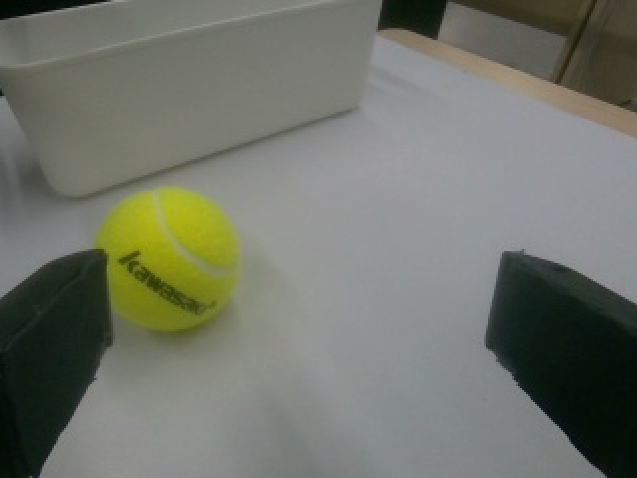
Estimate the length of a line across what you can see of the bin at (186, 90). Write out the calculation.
Real span ≈ 25.9 cm
Edges: (14, 112), (372, 51)
Span in pixels = √((372 − 14)² + (112 − 51)²) = 363 px
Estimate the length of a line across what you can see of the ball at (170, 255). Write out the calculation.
Real span ≈ 6.2 cm
Edges: (152, 190), (191, 326)
Span in pixels = √((191 − 152)² + (326 − 190)²) = 141 px
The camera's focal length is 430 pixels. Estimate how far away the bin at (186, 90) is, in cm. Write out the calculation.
Distance from the camera = focal length × real span ÷ span in pixels = 430 × 25.9 ÷ 363 = 30.7 cm
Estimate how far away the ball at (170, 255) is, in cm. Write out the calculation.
Distance from the camera = focal length × real span ÷ span in pixels = 430 × 6.2 ÷ 141 = 18.9 cm
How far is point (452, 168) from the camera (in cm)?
31.2
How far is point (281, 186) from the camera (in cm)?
30.1
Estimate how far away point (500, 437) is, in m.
0.17
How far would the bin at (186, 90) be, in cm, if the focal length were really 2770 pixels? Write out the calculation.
Distance from the camera = focal length × real span ÷ span in pixels = 2770 × 25.9 ÷ 363 = 197.6 cm
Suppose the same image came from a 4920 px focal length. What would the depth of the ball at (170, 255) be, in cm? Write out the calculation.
Distance from the camera = focal length × real span ÷ span in pixels = 4920 × 6.2 ÷ 141 = 216.3 cm
